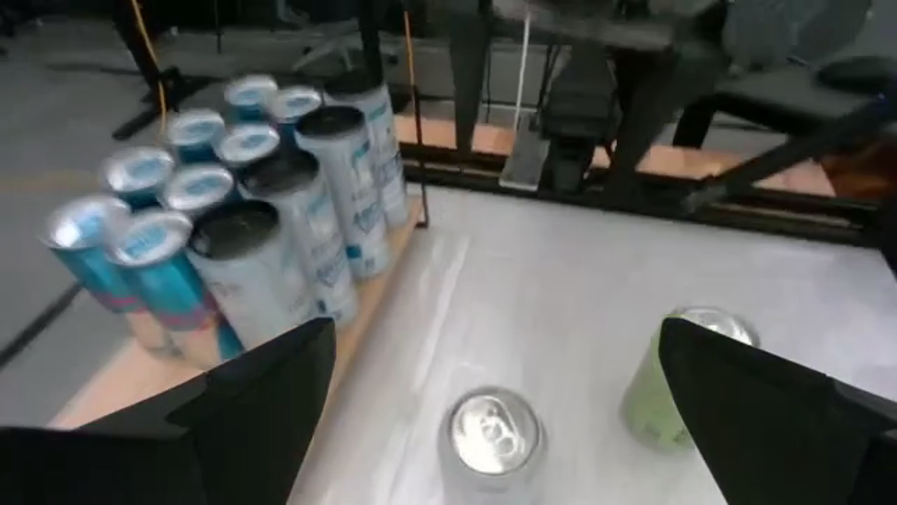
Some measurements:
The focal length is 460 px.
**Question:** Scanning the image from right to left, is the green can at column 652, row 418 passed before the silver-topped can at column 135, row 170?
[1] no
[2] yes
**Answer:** 2

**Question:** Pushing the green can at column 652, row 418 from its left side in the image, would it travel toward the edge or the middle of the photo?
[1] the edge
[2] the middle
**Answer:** 1

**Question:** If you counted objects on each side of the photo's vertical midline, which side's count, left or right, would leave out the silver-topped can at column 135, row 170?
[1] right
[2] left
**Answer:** 1

